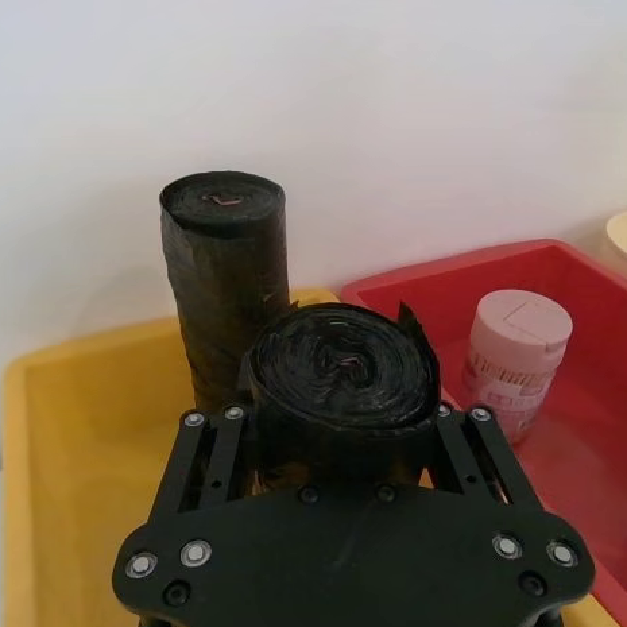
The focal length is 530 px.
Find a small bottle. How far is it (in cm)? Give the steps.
Location: (522, 329)
Opposite edges: (469, 349), (552, 377)
Size in the image = sqrt((552 - 469)**2 + (377 - 349)**2) = 88 px
Physical size ~ 4.7 cm
Depth = focal length * physical size / size in the image = 530 * 4.7 / 88 = 28.3 cm
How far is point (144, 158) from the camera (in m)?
0.249
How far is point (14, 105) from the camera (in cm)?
21.5
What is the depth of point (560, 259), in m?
0.393
